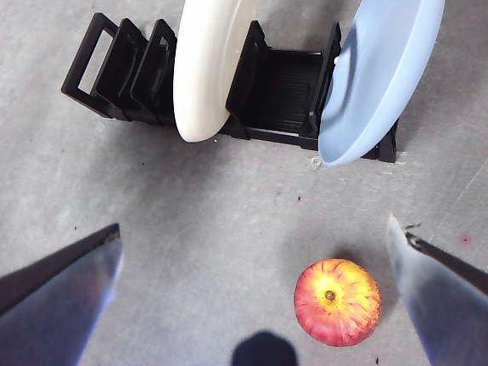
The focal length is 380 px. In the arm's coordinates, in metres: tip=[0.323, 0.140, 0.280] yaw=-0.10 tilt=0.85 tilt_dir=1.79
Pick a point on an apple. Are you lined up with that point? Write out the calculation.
Apple: pixel (338, 295)
Spot straight below the gripper: (338, 291)
Offset right in the image ≈ -0.001 m
Offset up in the image ≈ -0.003 m
Image right, in the arm's axes = (cos(yaw), sin(yaw)) = (cos(-0.10), sin(-0.10)) = (0.995, -0.100)
Image up, in the arm's axes = (-sin(yaw), cos(yaw)) = (0.100, 0.995)
Move = offset right × image right + offset up × image up = -0.001 × (0.995, -0.100) + (-0.003) × (0.100, 0.995) = (-0.001, -0.003) m
Goal = tip + move = (0.323, 0.140) + (-0.001, -0.003) = (0.322, 0.137) m
Distance to move = √((-0.001)² + (-0.003)²) = 0.003 m
Lined up (within 0.02 m)? 0.003 < 0.02, so yes
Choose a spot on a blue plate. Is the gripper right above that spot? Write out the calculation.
Blue plate: pixel (409, 9)
Spot straight below the gripper: (338, 291)
Offset right in the image ≈ 0.074 m
Offset up in the image ≈ 0.170 m
Image right, in the arm's axes = (cos(yaw), sin(yaw)) = (cos(-0.10), sin(-0.10)) = (0.995, -0.100)
Image up, in the arm's axes = (-sin(yaw), cos(yaw)) = (0.100, 0.995)
Move = offset right × image right + offset up × image up = 0.074 × (0.995, -0.100) + 0.170 × (0.100, 0.995) = (0.091, 0.162) m
Goal = tip + move = (0.323, 0.140) + (0.091, 0.162) = (0.414, 0.302) m
Distance to move = √(0.091² + 0.162²) = 0.186 m
Lined up (within 0.02 m)? 0.186 ≥ 0.02, so no
